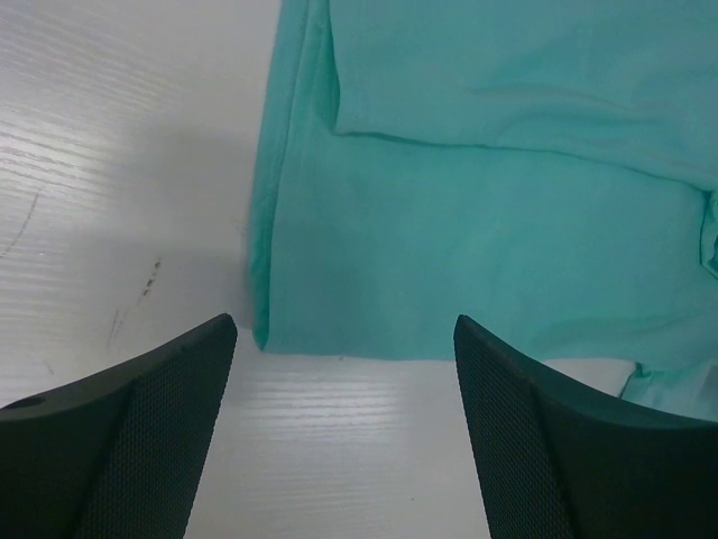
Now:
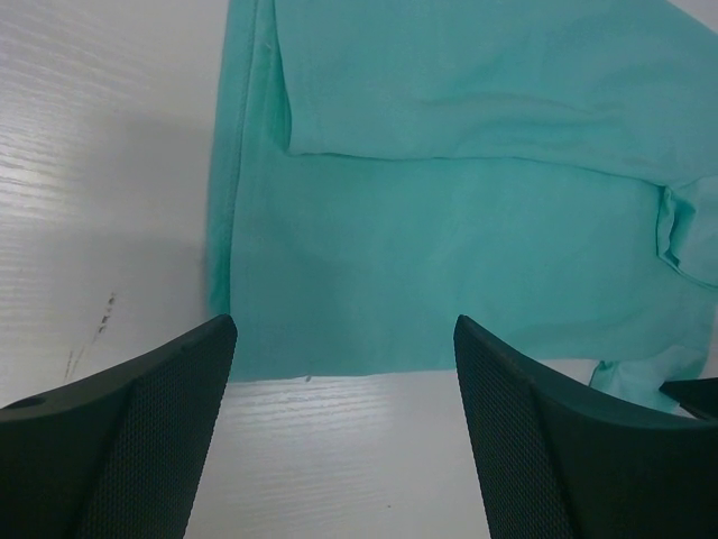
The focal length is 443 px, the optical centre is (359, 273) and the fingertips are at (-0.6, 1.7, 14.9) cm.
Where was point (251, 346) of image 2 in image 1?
[287, 319]
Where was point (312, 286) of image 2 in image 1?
[348, 266]
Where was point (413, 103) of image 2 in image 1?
[458, 89]
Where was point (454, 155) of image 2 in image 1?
[496, 144]
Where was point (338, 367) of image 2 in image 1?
[370, 350]
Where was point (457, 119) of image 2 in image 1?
[500, 108]
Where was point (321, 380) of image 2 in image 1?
[352, 361]
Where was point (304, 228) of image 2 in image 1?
[344, 207]
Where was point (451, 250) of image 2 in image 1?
[487, 240]
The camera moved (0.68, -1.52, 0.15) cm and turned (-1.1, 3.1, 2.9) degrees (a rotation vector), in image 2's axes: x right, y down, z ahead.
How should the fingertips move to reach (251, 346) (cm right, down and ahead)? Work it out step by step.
Match in image 1: (287, 319)
Lens distortion: small
Corrected for the turn = (287, 319) rotated by (1.1, -3.1, -2.9) degrees = (265, 315)
Disparity in y = 315 − 346 = -31 px
Pixels from centre = 315 − 273 = 42 px
Depth = (focal length × move down − pixels from centre × move ahead) ÷ disparity = (443 × (-1.52) − 42 × 0.15) ÷ (-31) = (-673.36 − 6.3) ÷ (-31) = -679.66 ÷ (-31) = 21.9 cm
Right of the camera = (x − centre x) × depth ÷ focal length = (251 − 359) × 21.9 ÷ 443 = -5.3 cm
Down from the camera = (y − centre y) × depth ÷ focal length = (346 − 273) × 21.9 ÷ 443 = 3.6 cm
Offset = (right, down, depth) − fingertips = (-5.3, 3.6, 21.9) − (-0.6, 1.7, 14.9) = (-4.7, 1.9, 7.0) cm
Would the fingertips close on that exact spot? no
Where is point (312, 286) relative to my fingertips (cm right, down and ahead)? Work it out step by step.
Match in image 1: (348, 266)
Lens distortion: small
Corrected for the turn = (348, 266) rotated by (1.1, -3.1, -2.9) degrees = (323, 259)
Disparity in y = 259 − 286 = -27 px
Pixels from centre = 259 − 273 = -14 px
Depth = (focal length × move down − pixels from centre × move ahead) ÷ disparity = (443 × (-1.52) − (-14) × 0.15) ÷ (-27) = (-673.36 − (-2.1)) ÷ (-27) = -671.26 ÷ (-27) = 24.9 cm
Right of the camera = (x − centre x) × depth ÷ focal length = (312 − 359) × 24.9 ÷ 443 = -2.6 cm
Down from the camera = (y − centre y) × depth ÷ focal length = (286 − 273) × 24.9 ÷ 443 = 0.7 cm
Offset = (right, down, depth) − fingertips = (-2.6, 0.7, 24.9) − (-0.6, 1.7, 14.9) = (-2.0, -1.0, 10.0) cm
Would the fingertips close on that exact spot? no
